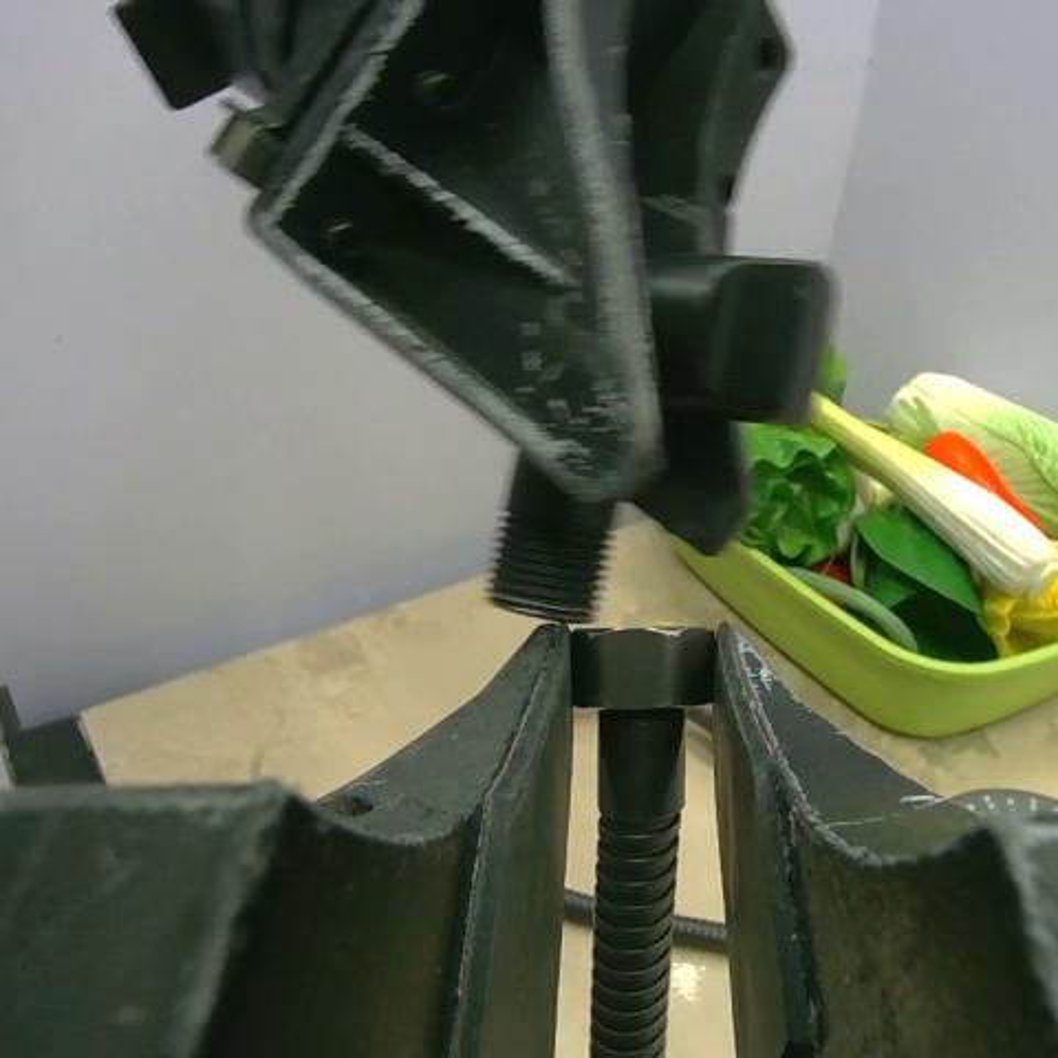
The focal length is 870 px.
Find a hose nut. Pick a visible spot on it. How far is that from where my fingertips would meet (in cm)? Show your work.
Where the fingertips would meet: pixel (644, 646), depth ≈ 14.9 cm
Hose nut: pixel (642, 657), depth ≈ 13.6 cm
Ahead = object depth − fingertip depth = 13.6 − 14.9 = -1.3 cm
Right of the fingertips ≈ 0.0 cm
Down from the fingertips ≈ 0.0 cm
Distance = √(ahead² + right² + down²) = √((-1.3)² + 0.0² + 0.0²) = 1.3 cm
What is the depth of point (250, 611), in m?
0.619
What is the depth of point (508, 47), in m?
0.147
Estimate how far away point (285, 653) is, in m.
0.595
